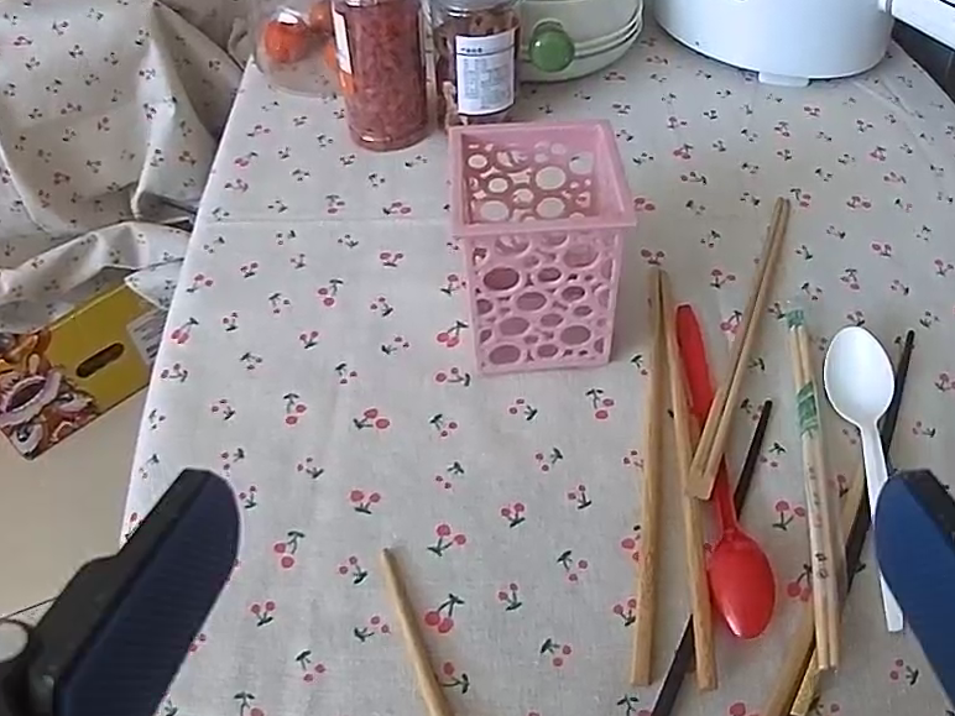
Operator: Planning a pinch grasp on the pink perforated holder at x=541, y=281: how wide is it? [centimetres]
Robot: I'd put it at 6.9 cm.
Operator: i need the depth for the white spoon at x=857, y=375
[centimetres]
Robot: I'd say 36.0 cm.
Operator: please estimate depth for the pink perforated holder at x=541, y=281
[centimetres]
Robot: Close to 33.5 cm.
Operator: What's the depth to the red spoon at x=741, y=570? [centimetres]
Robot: That's 28.1 cm.
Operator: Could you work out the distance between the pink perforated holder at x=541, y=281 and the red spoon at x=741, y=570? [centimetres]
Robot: About 15.1 cm, straight-line.
